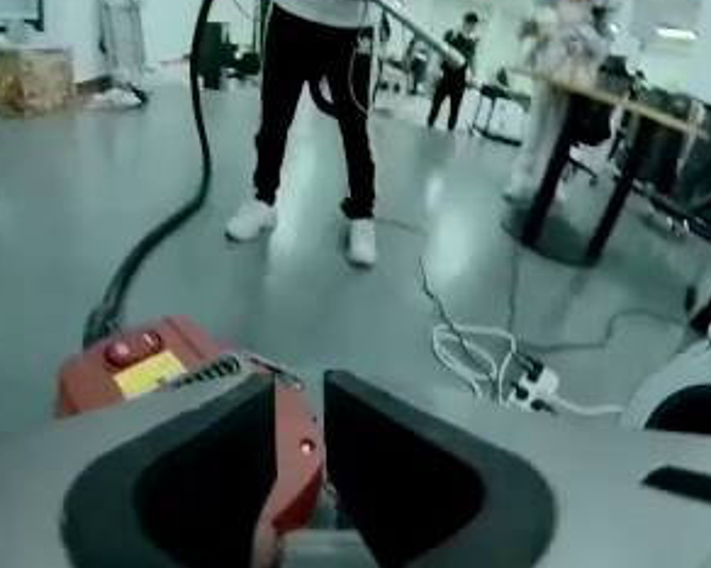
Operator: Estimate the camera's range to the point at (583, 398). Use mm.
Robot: 1064 mm
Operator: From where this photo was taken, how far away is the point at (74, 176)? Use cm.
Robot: 139.0 cm
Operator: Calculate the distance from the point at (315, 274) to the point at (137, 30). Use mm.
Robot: 3518 mm
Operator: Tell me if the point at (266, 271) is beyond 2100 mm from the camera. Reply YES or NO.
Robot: NO
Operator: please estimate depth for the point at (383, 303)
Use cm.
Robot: 124.0 cm
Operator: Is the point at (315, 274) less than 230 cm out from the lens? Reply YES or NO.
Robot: YES
